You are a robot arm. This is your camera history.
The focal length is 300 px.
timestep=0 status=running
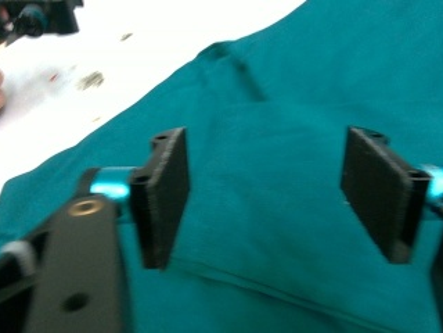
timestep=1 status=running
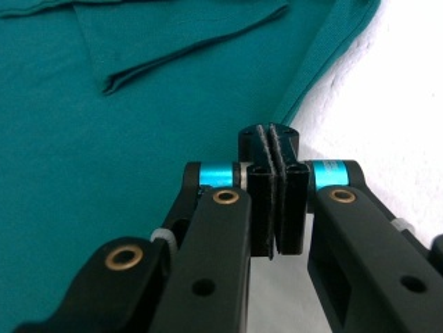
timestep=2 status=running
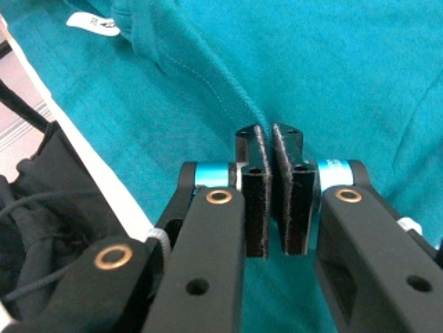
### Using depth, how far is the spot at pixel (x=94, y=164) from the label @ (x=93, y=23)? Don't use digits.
eleven centimetres

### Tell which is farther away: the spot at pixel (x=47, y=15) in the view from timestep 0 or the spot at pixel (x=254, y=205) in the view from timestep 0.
the spot at pixel (x=47, y=15) in the view from timestep 0

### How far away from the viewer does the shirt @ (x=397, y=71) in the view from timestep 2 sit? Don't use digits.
twelve centimetres

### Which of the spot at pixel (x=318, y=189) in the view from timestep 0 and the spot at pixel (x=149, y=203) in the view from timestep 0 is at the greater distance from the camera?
the spot at pixel (x=318, y=189) in the view from timestep 0

